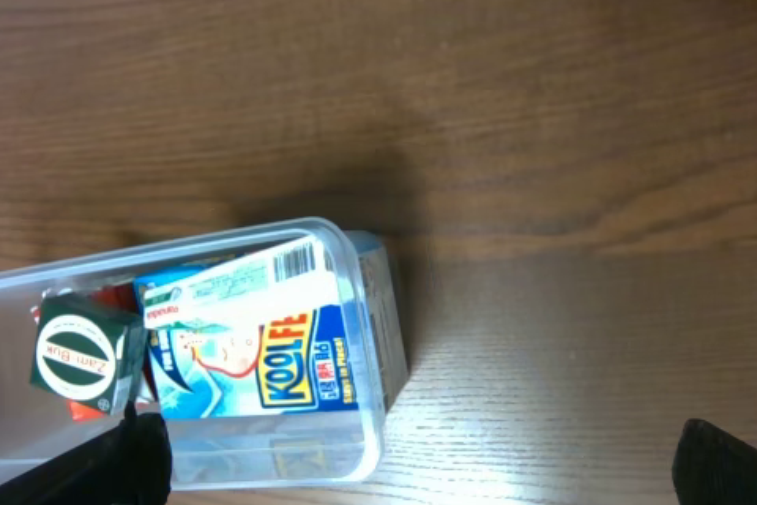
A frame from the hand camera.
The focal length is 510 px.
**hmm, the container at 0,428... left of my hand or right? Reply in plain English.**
Horizontally, the container at 0,428 is offset from the gripper to the left.

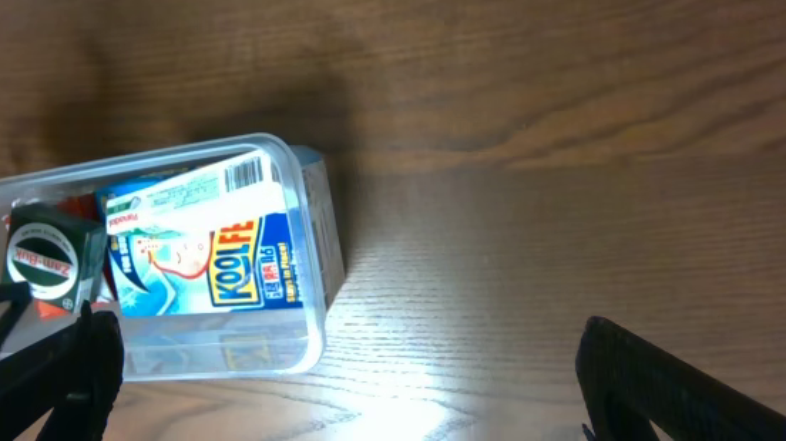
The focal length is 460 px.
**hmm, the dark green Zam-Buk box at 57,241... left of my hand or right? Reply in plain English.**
Horizontally, the dark green Zam-Buk box at 57,241 is offset from the gripper to the left.

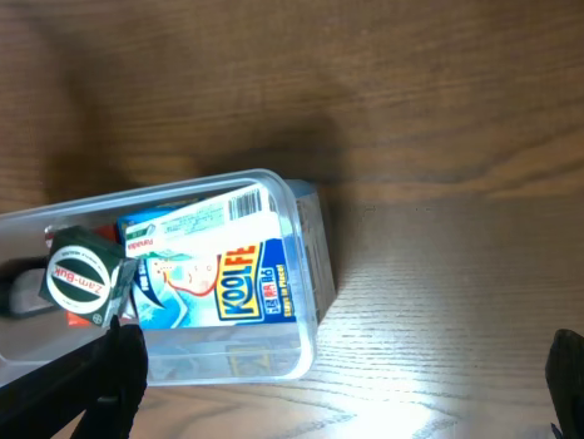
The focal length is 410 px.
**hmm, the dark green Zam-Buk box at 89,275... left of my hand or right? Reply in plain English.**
Horizontally, the dark green Zam-Buk box at 89,275 is offset from the gripper to the left.

